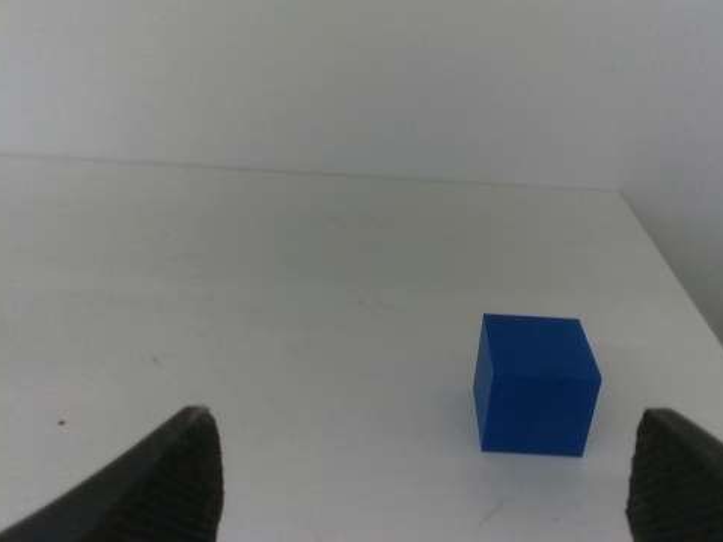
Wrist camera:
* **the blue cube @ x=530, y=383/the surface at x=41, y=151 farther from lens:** The surface at x=41, y=151.
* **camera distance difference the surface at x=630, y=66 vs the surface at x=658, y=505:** 486 mm.
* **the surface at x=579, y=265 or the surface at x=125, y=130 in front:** The surface at x=579, y=265.
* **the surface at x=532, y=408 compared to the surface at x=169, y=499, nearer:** The surface at x=169, y=499.
